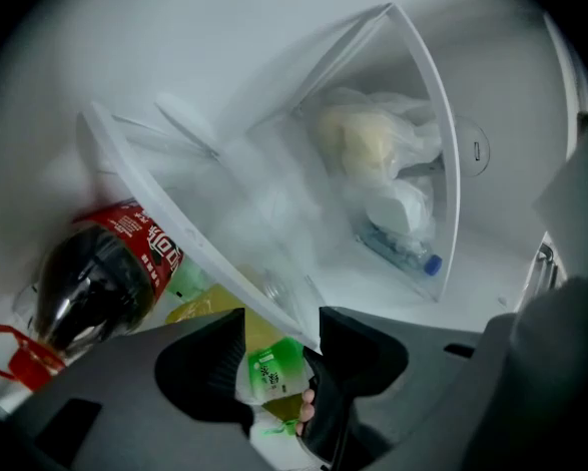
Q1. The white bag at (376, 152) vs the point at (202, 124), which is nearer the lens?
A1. The point at (202, 124)

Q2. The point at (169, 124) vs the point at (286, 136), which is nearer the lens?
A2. The point at (169, 124)

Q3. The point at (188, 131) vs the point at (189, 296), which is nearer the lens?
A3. The point at (188, 131)

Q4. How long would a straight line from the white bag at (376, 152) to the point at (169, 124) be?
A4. ~10.0 in

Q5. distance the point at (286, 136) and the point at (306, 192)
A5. ~5.4 in

